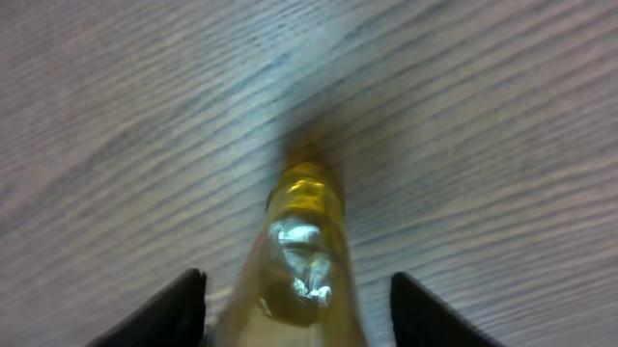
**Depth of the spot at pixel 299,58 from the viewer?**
About 17 cm

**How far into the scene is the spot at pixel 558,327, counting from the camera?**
About 20 cm

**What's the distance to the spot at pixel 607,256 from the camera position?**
About 19 cm

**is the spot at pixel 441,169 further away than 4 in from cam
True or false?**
True

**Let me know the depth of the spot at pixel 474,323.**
About 20 cm

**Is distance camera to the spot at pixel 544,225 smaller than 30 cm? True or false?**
True

